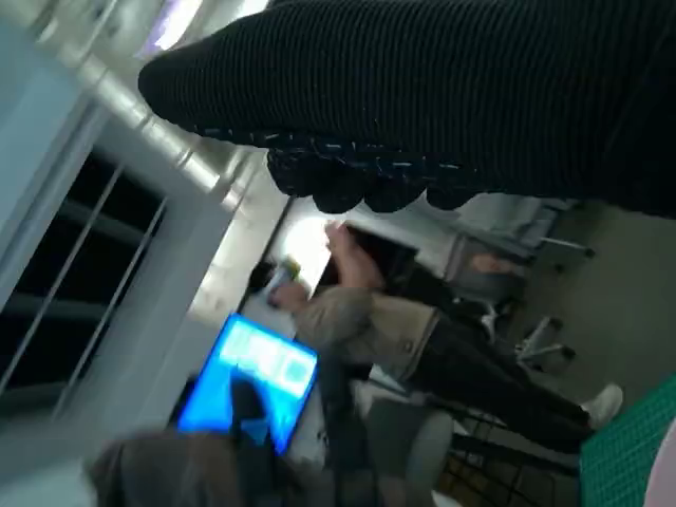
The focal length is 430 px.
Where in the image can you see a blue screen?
[252, 375]

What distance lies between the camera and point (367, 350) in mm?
1369

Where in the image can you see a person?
(423, 338)

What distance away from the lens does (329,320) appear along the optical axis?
4.324 feet

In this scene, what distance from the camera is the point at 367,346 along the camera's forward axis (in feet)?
4.48
